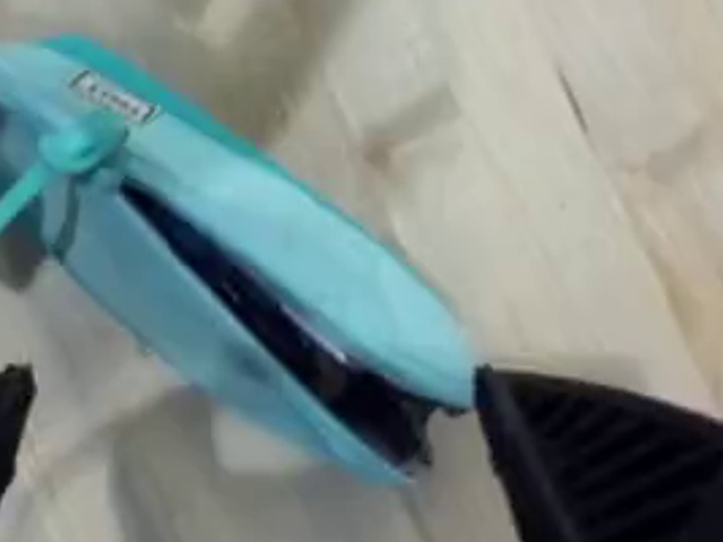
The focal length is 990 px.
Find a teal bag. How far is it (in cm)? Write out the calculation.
Pixel: (247, 280)
Endpoints: (140, 337), (267, 157)
Span in pixels = sqrt((267 - 140)**2 + (337 - 157)**2) = 220 px
Real span ~ 8.6 cm
Distance = focal length * real span / span in pixels = 990 * 8.6 / 220 = 38.7 cm
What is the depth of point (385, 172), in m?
0.425
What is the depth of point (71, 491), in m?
0.432
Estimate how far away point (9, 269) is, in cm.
43.3
